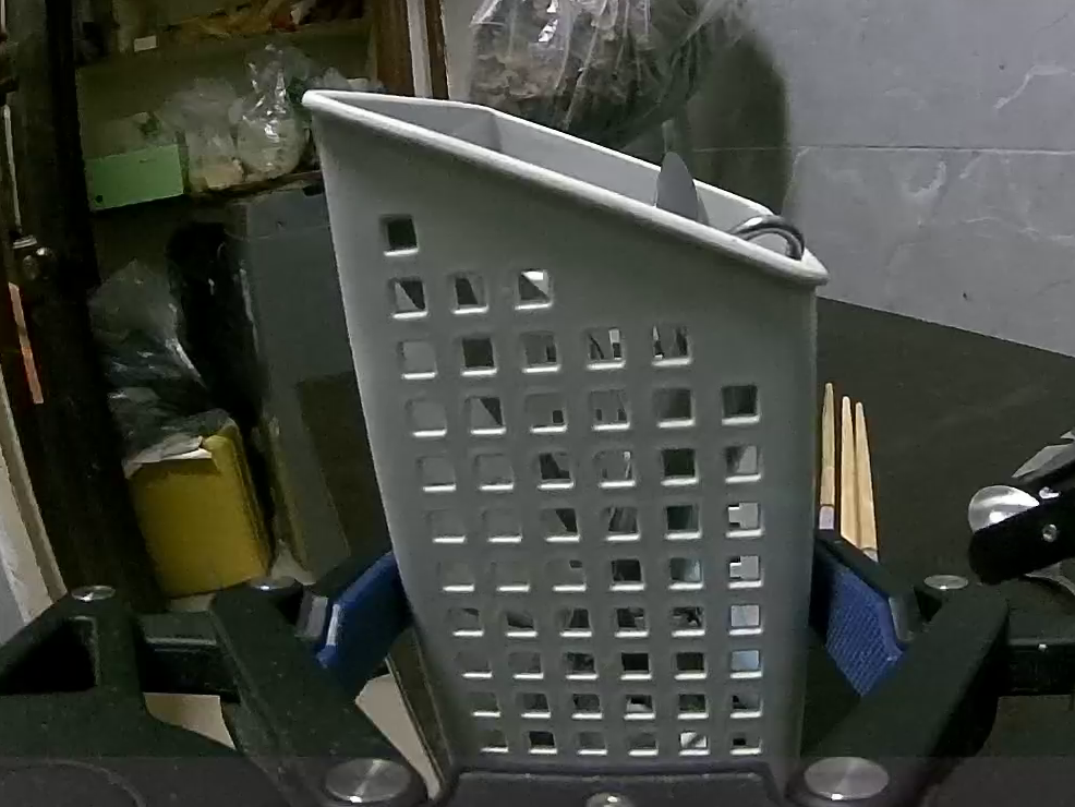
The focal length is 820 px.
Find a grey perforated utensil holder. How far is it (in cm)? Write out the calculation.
Position in the image: (584, 371)
Edges: (366, 426), (814, 448)
Apparent size = sqrt((814 - 366)^2 + (448 - 426)^2) = 449 px
Actual size: about 6.4 cm
Depth = focal length * actual size / apparent size = 820 * 6.4 / 449 = 11.7 cm
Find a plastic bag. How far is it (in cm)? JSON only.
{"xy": [614, 2], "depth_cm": 61.0}
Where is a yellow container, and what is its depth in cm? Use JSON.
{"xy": [196, 504], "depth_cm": 156.7}
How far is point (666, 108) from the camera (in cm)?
68.3
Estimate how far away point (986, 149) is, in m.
0.553
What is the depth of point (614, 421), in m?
0.112
